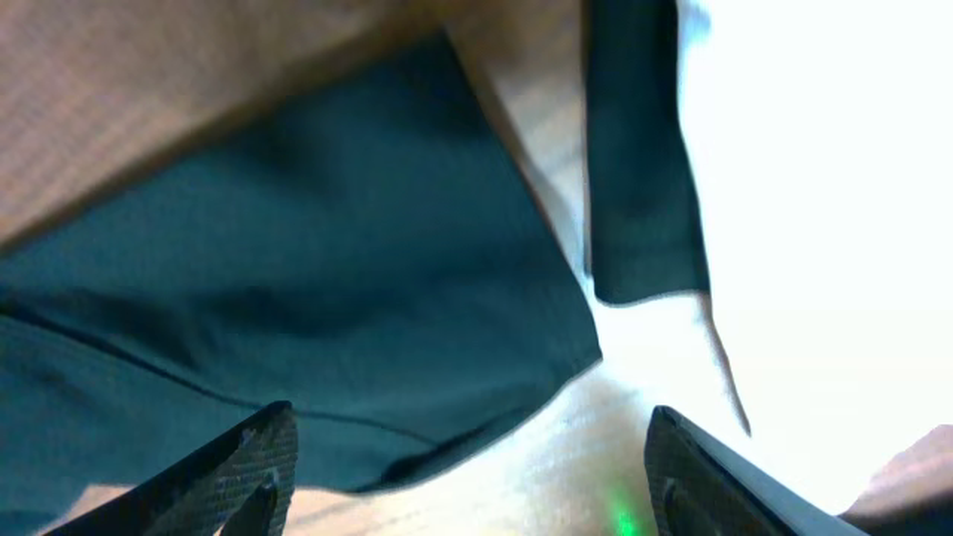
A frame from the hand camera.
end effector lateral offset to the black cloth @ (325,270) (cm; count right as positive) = -4.4
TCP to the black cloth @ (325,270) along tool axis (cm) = 5.9
